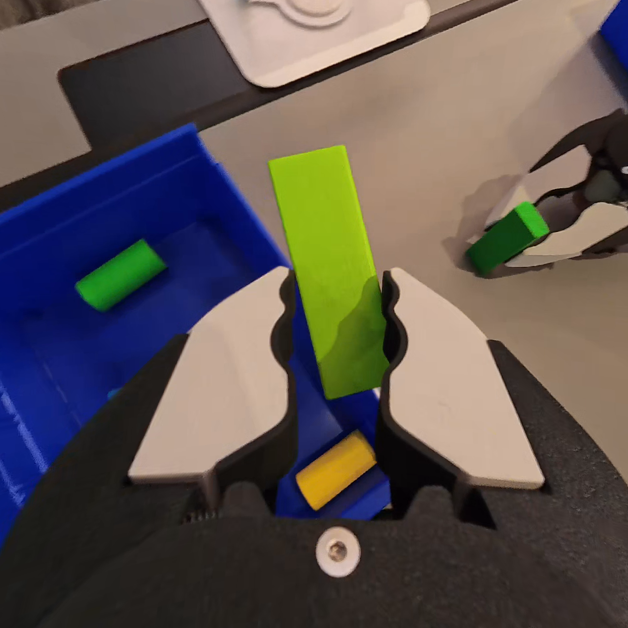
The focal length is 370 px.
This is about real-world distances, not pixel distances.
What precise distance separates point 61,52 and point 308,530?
495 mm

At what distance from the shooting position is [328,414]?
0.321 m

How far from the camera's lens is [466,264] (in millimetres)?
347

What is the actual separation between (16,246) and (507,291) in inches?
15.63

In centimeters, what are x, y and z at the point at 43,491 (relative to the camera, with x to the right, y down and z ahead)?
(-4.3, 2.8, 6.5)

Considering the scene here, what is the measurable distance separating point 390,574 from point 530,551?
0.065 ft

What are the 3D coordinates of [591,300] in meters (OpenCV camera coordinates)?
(0.280, -0.014, 0.343)

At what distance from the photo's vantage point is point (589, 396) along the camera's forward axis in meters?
0.329

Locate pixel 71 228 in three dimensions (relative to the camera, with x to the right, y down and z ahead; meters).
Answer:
(-0.168, -0.061, 0.270)

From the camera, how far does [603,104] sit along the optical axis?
38.0 centimetres

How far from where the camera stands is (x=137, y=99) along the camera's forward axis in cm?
36.5

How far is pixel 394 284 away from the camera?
0.376ft

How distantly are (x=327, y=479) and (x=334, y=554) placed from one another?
0.247 m

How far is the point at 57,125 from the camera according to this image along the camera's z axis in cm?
35.8

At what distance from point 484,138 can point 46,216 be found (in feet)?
1.299

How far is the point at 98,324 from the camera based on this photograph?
327 millimetres

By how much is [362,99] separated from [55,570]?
1.382 feet

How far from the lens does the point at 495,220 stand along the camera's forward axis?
30.1cm
